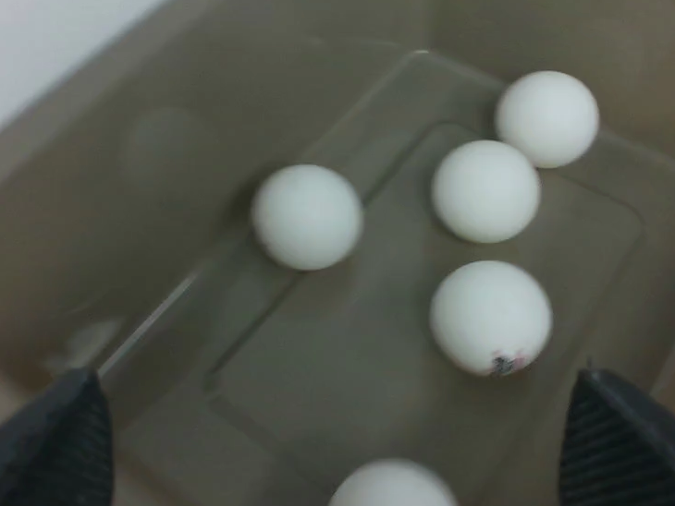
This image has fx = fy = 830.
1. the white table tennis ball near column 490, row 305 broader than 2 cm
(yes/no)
Yes.
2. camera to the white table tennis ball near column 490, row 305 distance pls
10.5 in.
